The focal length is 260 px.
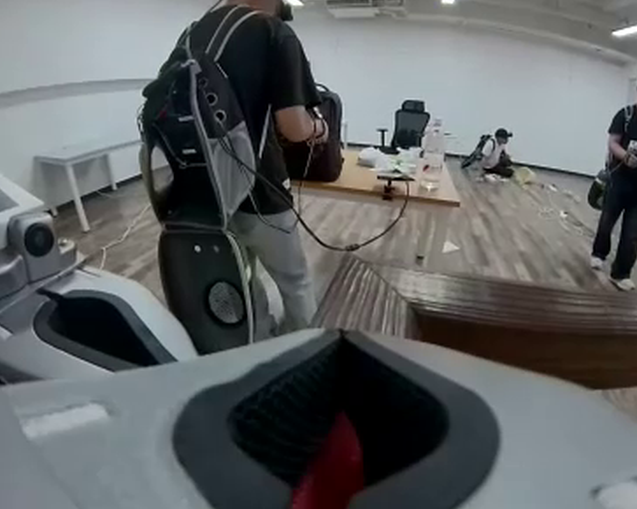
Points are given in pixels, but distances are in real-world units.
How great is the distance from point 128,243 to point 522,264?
3.10 m

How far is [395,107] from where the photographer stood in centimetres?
428.8

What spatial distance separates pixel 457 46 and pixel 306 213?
423.9 cm

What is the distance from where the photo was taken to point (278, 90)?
2.109 feet

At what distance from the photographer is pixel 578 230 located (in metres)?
2.06

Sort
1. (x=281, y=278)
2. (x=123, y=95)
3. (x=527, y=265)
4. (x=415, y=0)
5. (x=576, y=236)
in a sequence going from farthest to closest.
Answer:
1. (x=415, y=0)
2. (x=123, y=95)
3. (x=576, y=236)
4. (x=527, y=265)
5. (x=281, y=278)

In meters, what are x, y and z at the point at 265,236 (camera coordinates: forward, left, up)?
(0.885, 0.175, 0.059)

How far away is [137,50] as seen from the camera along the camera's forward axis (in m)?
2.51

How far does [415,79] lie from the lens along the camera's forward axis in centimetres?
395.4

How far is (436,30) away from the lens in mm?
3430

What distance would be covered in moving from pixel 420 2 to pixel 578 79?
3307 millimetres

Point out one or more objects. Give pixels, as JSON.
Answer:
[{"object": "red strip", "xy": [322, 504]}]

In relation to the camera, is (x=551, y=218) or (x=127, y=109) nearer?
(x=551, y=218)

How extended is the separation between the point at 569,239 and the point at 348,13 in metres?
4.98

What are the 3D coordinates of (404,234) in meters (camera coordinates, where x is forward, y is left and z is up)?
(2.132, -0.710, 0.156)

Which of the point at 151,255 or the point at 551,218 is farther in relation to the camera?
the point at 551,218

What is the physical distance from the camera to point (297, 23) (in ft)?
13.54

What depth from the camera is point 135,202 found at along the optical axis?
105.96 inches
